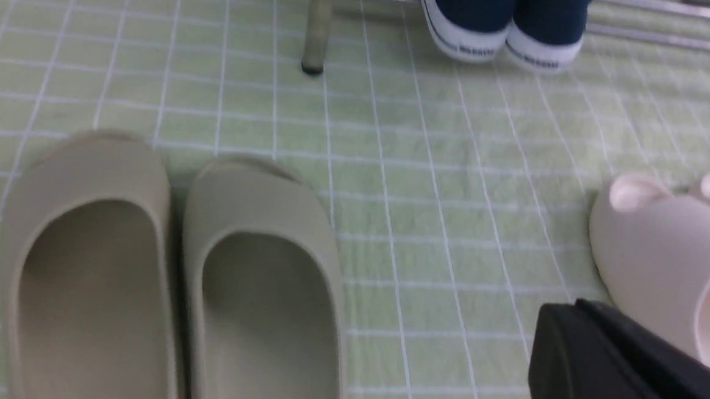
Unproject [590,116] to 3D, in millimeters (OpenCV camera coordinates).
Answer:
(251, -88, 589)

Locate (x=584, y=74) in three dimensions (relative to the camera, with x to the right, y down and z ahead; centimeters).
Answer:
(26.1, -14.3, 63.3)

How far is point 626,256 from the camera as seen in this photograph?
0.44 m

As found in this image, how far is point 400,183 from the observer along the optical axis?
1.588ft

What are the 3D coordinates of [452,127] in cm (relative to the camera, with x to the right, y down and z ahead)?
(9.5, -7.0, 53.9)

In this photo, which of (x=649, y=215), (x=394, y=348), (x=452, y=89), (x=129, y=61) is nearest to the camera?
(x=394, y=348)

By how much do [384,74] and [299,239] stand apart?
0.28 metres

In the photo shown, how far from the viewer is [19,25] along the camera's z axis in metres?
0.51

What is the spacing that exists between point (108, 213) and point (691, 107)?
619 mm

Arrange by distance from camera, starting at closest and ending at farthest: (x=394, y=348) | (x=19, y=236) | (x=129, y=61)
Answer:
1. (x=19, y=236)
2. (x=394, y=348)
3. (x=129, y=61)

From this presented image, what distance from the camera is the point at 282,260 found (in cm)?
38.6

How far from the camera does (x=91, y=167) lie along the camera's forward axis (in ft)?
1.14

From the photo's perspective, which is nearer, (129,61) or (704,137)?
(129,61)

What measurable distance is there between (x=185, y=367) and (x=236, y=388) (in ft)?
0.11

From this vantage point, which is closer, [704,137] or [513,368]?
[513,368]

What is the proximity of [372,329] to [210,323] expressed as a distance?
0.12 meters

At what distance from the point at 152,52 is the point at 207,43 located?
0.05 m

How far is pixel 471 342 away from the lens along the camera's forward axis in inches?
15.92

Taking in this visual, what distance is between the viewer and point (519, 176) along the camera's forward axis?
0.52 metres

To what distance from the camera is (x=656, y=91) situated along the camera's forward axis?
2.096 ft

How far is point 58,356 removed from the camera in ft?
1.07

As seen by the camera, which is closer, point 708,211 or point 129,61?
point 708,211

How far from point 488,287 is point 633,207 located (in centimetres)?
15.2
